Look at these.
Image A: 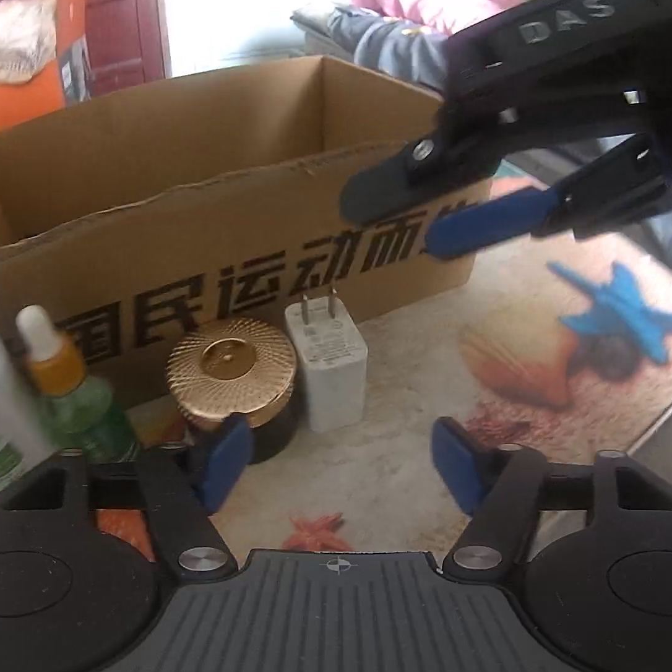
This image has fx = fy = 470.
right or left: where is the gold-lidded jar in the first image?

left

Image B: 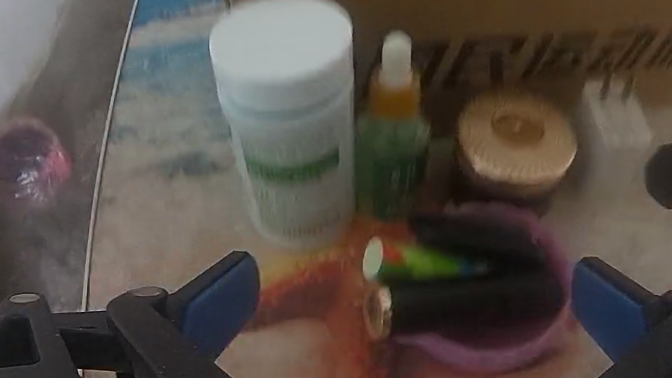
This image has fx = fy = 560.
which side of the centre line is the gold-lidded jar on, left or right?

right

